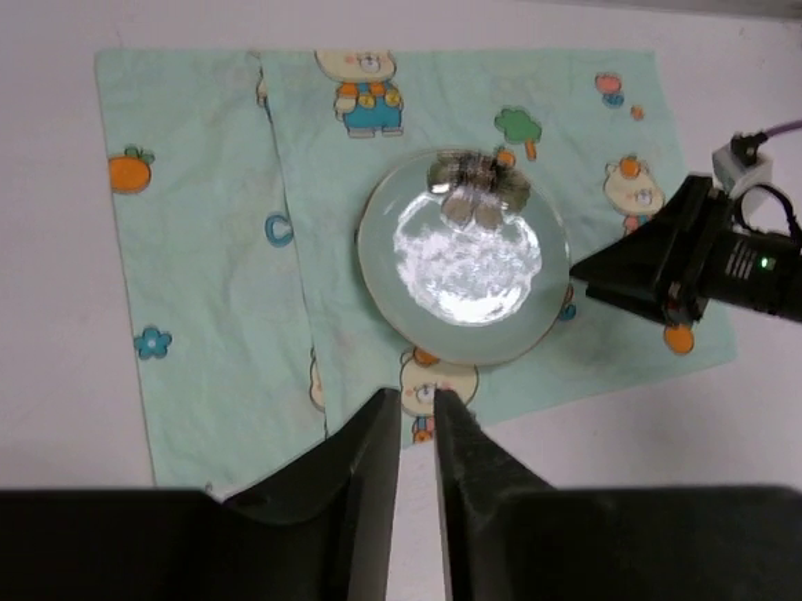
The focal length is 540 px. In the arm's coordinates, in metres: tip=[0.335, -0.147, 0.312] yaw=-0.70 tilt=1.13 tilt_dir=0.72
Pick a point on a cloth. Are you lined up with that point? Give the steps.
Cloth: at (248, 297)
Going straight down, the gripper lands at: (312, 437)
Offset right in the picture ~ -0.056 m
Offset up in the picture ~ 0.110 m
Picture right, in the arm's axes = (cos(yaw), sin(yaw)) = (cos(-0.70), sin(-0.70)) = (0.765, -0.644)
Picture up, in the arm's axes = (-sin(yaw), cos(yaw)) = (0.644, 0.765)
Move = offset right * picture right + offset up * picture up = -0.056 * (0.765, -0.644) + 0.110 * (0.644, 0.765) = (0.028, 0.120) m
Goal = tip + move = (0.335, -0.147) + (0.028, 0.120) = (0.363, -0.027) m
Distance to move = sqrt(0.028**2 + 0.120**2) = 0.123 m
Lined up (within 0.02 m)? 0.123 >= 0.02, so no
